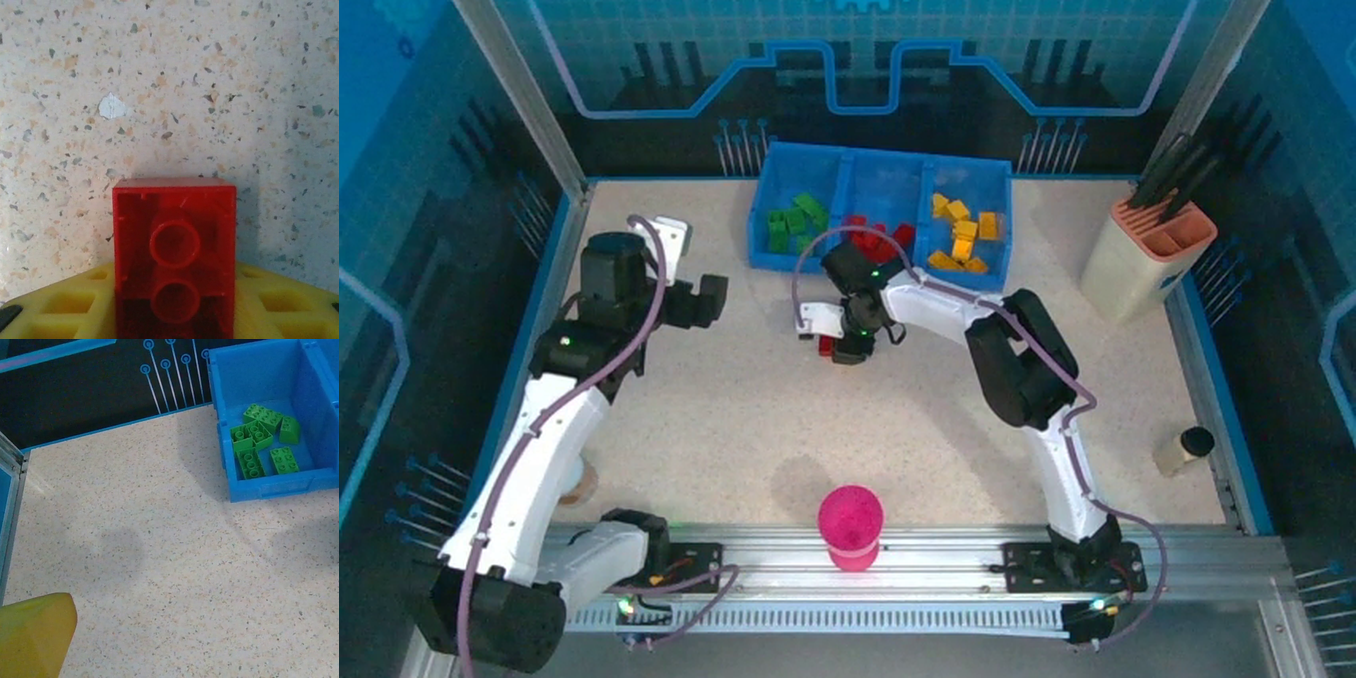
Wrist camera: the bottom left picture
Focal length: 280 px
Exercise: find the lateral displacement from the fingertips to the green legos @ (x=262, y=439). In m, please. About 0.086 meters right.
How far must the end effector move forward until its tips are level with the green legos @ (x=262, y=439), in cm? That'd be 38.7 centimeters.
